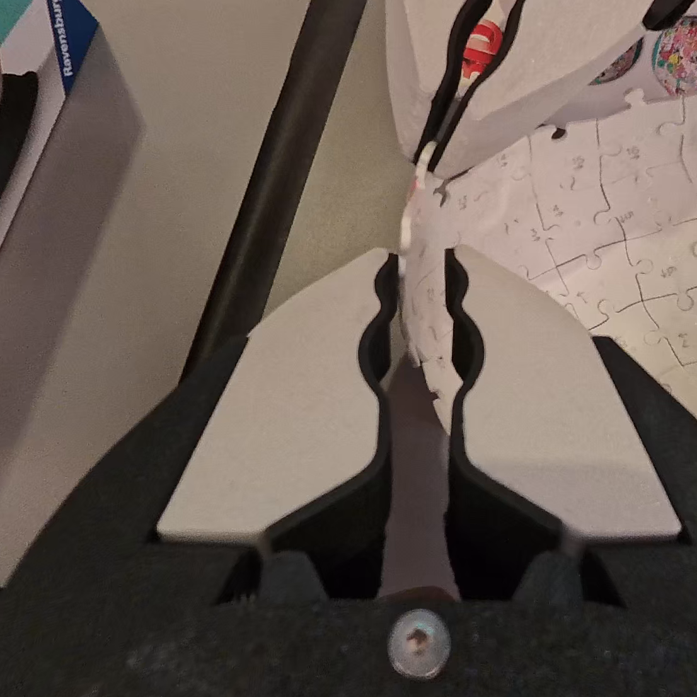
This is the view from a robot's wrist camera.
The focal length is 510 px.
Q1. Which is nearest the camera out of the point at (278, 138) and the point at (432, 377)?
A1. The point at (432, 377)

Q2. When you look at this picture and think about how far things are from the camera, which would you say is nearer, the point at (117, 285) or the point at (165, 515)?
A2. The point at (165, 515)

Q3. Determine the distance from the point at (165, 515) to the point at (432, 377).
A3. Roughly 9 cm

Q4. Compute the depth of the point at (281, 176) in camera coordinates.
A4. Roughly 21 cm

Q5. Please estimate how far the point at (278, 138) lies from the point at (117, 285).
A5. Roughly 9 cm

